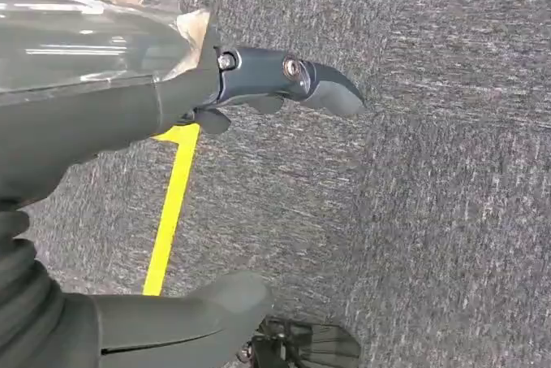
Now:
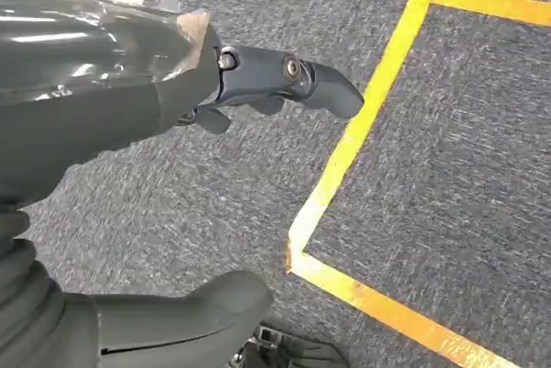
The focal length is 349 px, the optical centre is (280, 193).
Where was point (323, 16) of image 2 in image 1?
out of view
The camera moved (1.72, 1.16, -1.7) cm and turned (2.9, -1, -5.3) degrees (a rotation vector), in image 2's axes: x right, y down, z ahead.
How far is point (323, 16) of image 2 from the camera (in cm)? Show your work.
Same point in image 1: out of view, so can't triangulate
Estimated depth ~ 54.7 cm
